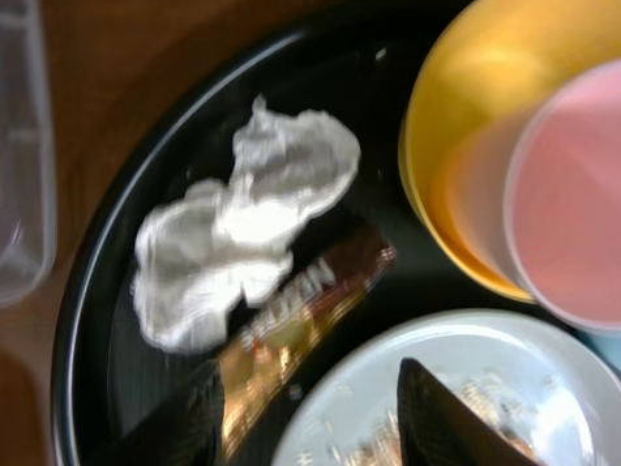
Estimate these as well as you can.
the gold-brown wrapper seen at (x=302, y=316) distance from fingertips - 9.9 centimeters
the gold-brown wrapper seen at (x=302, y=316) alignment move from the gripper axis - left by 0.5 centimeters and down by 4.8 centimeters
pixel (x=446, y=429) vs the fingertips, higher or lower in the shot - lower
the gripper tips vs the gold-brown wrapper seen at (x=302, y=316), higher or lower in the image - lower
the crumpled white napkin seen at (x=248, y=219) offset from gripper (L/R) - left by 2.6 centimeters
